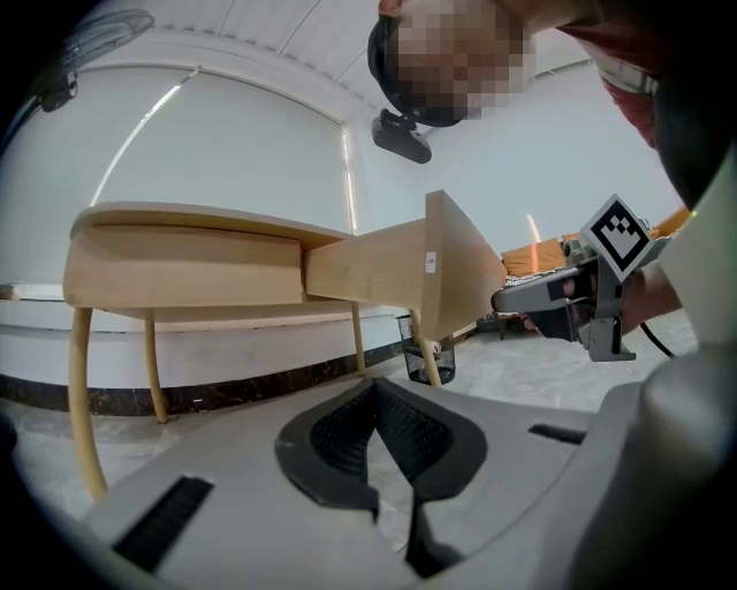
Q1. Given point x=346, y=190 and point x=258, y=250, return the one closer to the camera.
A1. point x=258, y=250

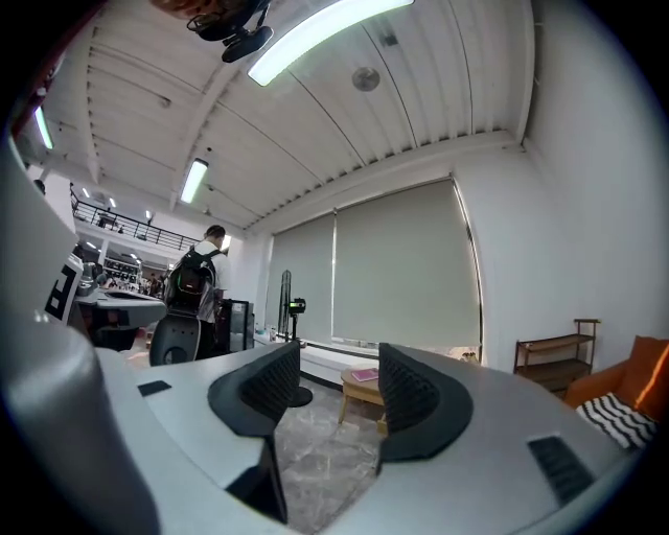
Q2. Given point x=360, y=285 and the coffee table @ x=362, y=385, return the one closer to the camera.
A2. coffee table @ x=362, y=385

